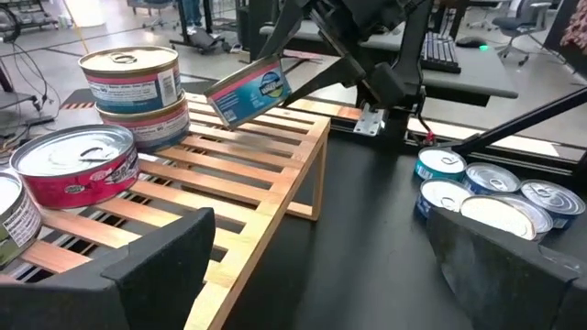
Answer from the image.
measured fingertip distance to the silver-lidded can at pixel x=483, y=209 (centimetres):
36.9
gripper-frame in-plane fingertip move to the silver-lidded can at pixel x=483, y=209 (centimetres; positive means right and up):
[23.7, -12.9]
